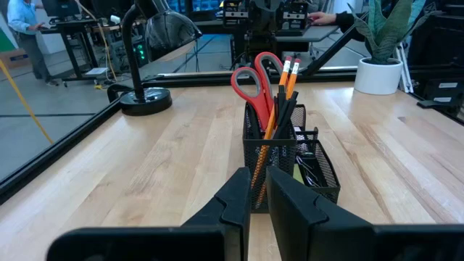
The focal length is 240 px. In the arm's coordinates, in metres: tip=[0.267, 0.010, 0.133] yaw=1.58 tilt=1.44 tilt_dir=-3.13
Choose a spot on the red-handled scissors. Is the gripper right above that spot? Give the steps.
Red-handled scissors: at (262, 101)
Where the gripper would land: below the picture
Offset right in the picture ≈ 0.023 m
Offset up in the picture ≈ 0.179 m
Picture right, in the arm's axes = (cos(yaw), sin(yaw)) = (cos(1.58), sin(1.58)) = (-0.009, 1.000)
Picture up, in the arm's axes = (-sin(yaw), cos(yaw)) = (-1.000, -0.009)
Move = offset right × picture right + offset up × picture up = 0.023 × (-0.009, 1.000) + 0.179 × (-1.000, -0.009) = (-0.179, 0.021) m
Goal = tip + move = (0.267, 0.010) + (-0.179, 0.021) = (0.088, 0.031) m
Length of the move = √((-0.179)² + 0.021²) = 0.180 m
Lined up (within 0.02 m)? 0.180 ≥ 0.02, so no
